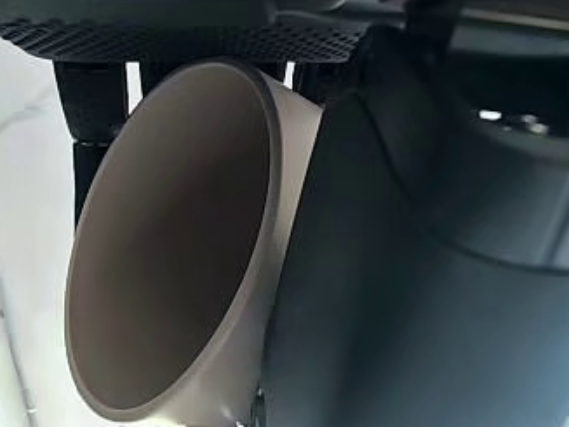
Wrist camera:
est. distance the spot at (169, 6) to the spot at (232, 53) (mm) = 46
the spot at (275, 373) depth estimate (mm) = 88
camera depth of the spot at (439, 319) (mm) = 69
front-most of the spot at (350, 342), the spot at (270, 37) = spot at (350, 342)
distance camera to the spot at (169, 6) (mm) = 64
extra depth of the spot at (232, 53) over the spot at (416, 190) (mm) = 48
